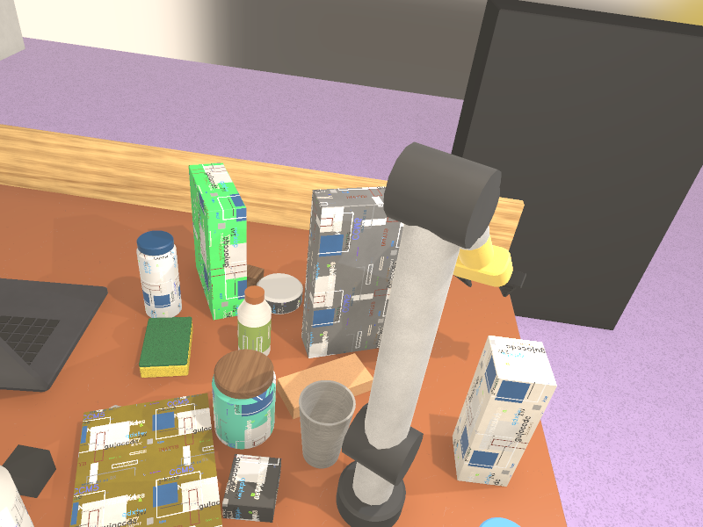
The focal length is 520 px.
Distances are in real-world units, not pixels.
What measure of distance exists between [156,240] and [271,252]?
0.997 feet

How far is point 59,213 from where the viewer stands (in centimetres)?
111.7

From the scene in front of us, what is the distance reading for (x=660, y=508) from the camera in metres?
1.573

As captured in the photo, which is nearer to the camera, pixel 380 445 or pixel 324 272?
pixel 380 445

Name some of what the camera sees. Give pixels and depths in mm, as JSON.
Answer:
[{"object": "jar", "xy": [159, 274], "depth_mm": 824}, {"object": "cube", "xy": [30, 469], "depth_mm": 602}, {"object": "box", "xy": [252, 488], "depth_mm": 620}]

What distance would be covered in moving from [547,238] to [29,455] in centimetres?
185.3

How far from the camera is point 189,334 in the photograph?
2.704 ft

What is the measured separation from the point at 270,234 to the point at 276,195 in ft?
0.289

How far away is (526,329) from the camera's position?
2.195 meters

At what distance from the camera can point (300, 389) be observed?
0.761 m

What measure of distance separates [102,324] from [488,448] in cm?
63.8

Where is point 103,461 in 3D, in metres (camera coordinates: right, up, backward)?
(-0.305, -0.243, -0.633)

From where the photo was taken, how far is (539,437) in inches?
30.32

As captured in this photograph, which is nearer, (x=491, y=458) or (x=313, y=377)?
(x=491, y=458)

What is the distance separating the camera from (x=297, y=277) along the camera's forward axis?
3.370ft

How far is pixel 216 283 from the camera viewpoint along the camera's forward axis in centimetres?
85.6

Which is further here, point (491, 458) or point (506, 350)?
point (491, 458)

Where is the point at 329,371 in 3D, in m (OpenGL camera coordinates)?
(-0.035, -0.166, -0.797)
